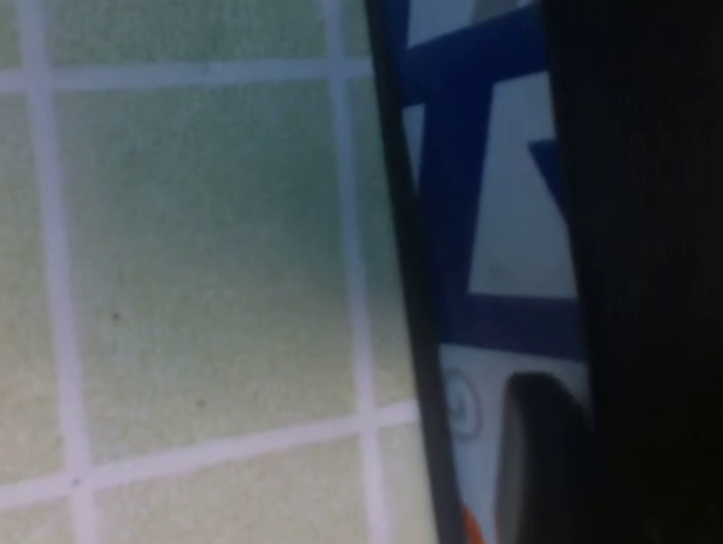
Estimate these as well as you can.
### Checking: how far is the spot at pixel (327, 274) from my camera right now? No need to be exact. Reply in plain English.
Roughly 14cm.

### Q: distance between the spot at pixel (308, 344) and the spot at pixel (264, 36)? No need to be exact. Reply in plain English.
Approximately 4cm.

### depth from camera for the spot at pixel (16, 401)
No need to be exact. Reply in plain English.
About 12cm.

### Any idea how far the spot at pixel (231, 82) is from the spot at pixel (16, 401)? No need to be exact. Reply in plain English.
Close to 5cm.

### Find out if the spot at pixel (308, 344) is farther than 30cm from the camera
no

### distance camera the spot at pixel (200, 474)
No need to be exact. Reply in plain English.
I'd estimate 13cm.

